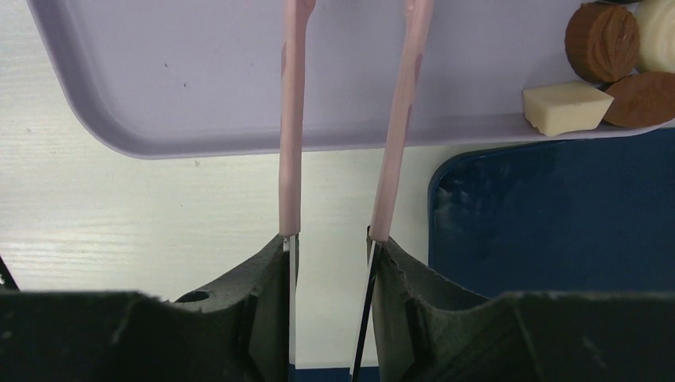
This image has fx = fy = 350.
Query: If arms enter from the left and right edges of the photo and the nearer arm always does the grasp, should the left arm take the lilac tray at (x=167, y=64)?
Result: yes
Query: If you stood in front of the camera looking at it, would the lilac tray at (x=167, y=64) be on your right?
Result: yes
